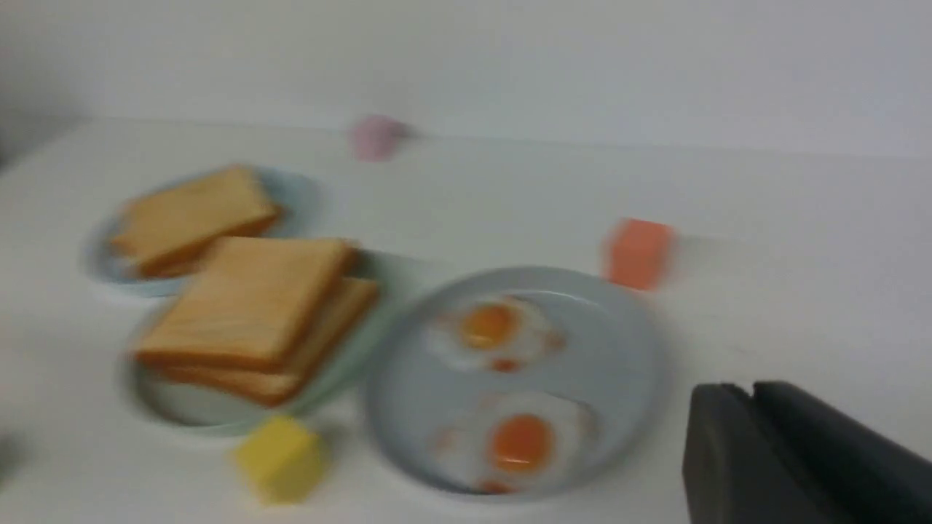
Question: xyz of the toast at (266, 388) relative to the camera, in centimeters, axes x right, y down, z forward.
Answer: [-13.6, 7.3, 42.1]

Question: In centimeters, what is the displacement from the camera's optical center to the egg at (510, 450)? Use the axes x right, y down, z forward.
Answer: [1.7, 9.9, 37.0]

